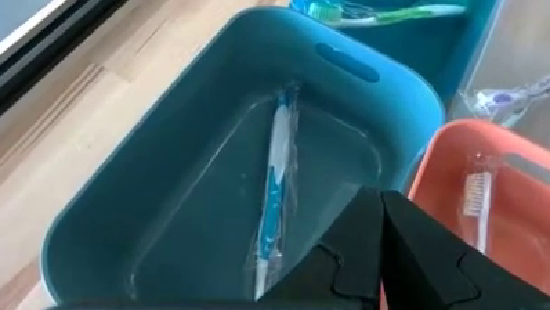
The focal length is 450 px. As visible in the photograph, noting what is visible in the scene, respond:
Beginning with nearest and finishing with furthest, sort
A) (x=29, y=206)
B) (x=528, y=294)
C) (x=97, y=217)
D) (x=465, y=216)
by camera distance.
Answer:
1. (x=528, y=294)
2. (x=97, y=217)
3. (x=465, y=216)
4. (x=29, y=206)

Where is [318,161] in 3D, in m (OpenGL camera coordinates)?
(0.032, -0.004, -0.316)

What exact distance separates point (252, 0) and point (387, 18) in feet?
0.392

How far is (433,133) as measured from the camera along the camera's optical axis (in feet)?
0.866

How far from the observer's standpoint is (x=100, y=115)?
32.9cm

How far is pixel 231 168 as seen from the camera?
0.312m

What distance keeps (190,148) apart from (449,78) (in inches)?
7.71

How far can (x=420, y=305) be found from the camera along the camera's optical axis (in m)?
0.068

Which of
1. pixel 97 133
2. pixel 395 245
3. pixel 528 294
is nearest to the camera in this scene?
pixel 528 294

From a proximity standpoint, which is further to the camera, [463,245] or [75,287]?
[75,287]

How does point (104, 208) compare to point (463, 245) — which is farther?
point (104, 208)

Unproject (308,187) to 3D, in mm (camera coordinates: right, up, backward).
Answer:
(24, -22, -308)

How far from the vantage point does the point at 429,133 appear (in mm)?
268

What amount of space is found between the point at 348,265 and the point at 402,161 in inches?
9.84

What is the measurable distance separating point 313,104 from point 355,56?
59 millimetres

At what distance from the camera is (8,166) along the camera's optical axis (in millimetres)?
309

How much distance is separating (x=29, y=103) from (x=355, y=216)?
12.06 inches

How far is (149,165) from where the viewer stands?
265 mm

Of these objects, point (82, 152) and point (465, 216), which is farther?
point (82, 152)

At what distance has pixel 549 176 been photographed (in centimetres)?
25.7

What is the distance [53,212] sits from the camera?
0.299m

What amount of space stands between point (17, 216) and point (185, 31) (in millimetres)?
175

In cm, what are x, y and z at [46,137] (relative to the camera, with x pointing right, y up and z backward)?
(-15.0, 1.2, -31.9)
